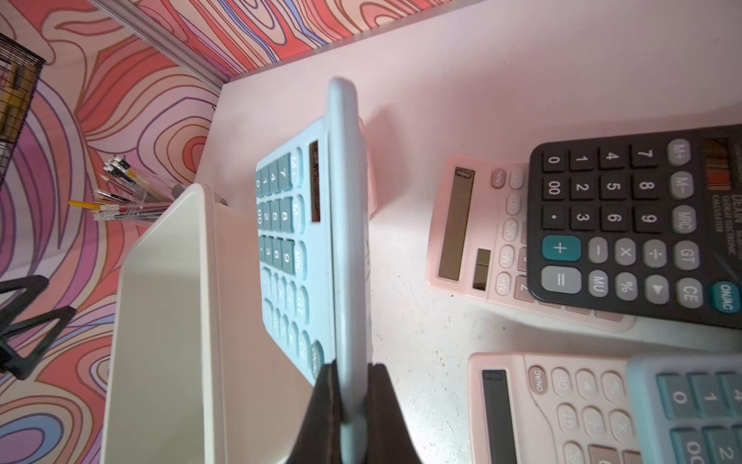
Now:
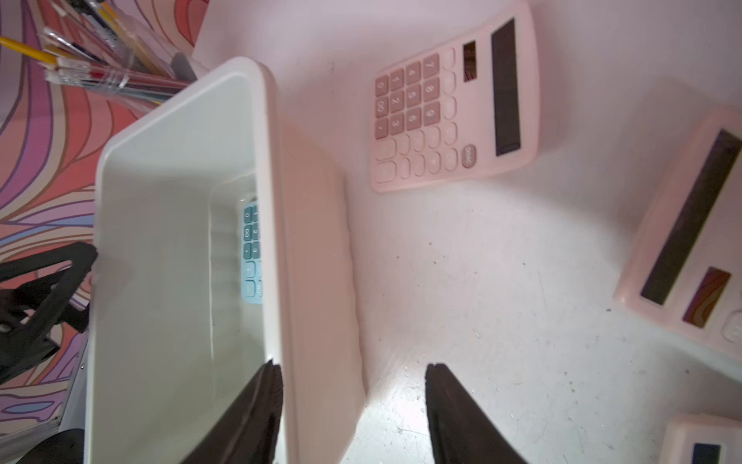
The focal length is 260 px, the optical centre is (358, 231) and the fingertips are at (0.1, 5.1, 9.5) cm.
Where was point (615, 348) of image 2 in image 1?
[461, 323]
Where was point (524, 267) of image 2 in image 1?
[400, 279]
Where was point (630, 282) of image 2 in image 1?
[429, 268]
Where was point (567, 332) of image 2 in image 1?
[432, 319]
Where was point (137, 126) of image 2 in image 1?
[139, 240]
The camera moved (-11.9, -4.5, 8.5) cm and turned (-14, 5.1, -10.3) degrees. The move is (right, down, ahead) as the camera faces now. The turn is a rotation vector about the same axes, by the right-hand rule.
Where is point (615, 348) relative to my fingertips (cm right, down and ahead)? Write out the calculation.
Match in image 1: (461, 323)
Lens distortion: small
Corrected for the turn = (461, 323) rotated by (14, -5.1, 10.3) degrees = (419, 268)
Disparity in x = 419 − 615 = -196 px
Pixels from centre = 419 − 358 = 61 px
Depth = (focal length × move right − pixels from centre × move ahead) ÷ disparity = (260 × (-11.9) − 61 × 8.5) ÷ (-196) = (-3094 − 518.5) ÷ (-196) = -3612.5 ÷ (-196) = 18.4 cm
Right of the camera ≈ 18.3 cm
Down from the camera ≈ 7.7 cm
From the fingertips = (right, down, depth) − fingertips = (18.3, 7.7, 18.4) − (0.1, 5.1, 9.5) = (18.2, 2.6, 8.9) cm
Is that point where the fingertips would close? no
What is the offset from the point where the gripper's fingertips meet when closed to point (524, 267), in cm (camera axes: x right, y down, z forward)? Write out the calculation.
Match in image 1: (400, 279)
Lens distortion: small
Corrected for the turn = (400, 279) rotated by (14, -5.1, 10.3) degrees = (373, 220)
Disparity in x = 373 − 524 = -151 px
Pixels from centre = 373 − 358 = 15 px
Depth = (focal length × move right − pixels from centre × move ahead) ÷ disparity = (260 × (-11.9) − 15 × 8.5) ÷ (-151) = (-3094 − 127.5) ÷ (-151) = -3221.5 ÷ (-151) = 21.3 cm
Right of the camera ≈ 13.7 cm
Down from the camera ≈ 2.8 cm
From the fingertips = (right, down, depth) − fingertips = (13.7, 2.8, 21.3) − (0.1, 5.1, 9.5) = (13.6, -2.3, 11.8) cm
Is that point where the fingertips would close? no
